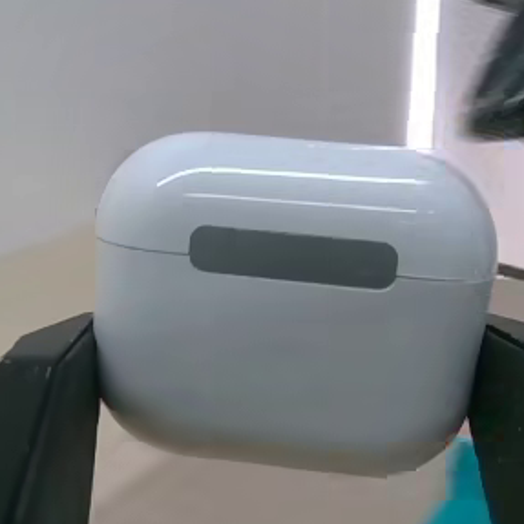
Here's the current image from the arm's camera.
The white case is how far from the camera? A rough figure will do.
3 inches

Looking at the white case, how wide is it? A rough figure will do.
2 inches

